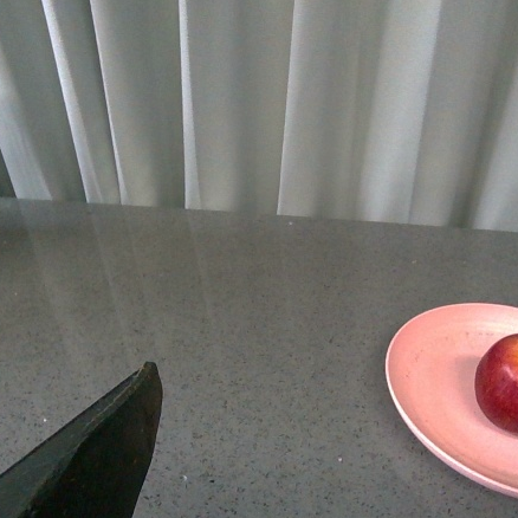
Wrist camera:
How much reach is still needed along the approach axis to get level with the apple near 517,376? Give it in meters.
0.195
How much reach is still needed along the approach axis to get level with the plate near 434,384? Give it in meters.
0.247
wrist camera vertical offset from the tool axis to the plate near 434,384
Give it in meters.
0.224 down
In order to align with the plate near 434,384, should the arm translate left or right?
right
Figure out whether the apple near 517,376 lies left or right of the hand.
right
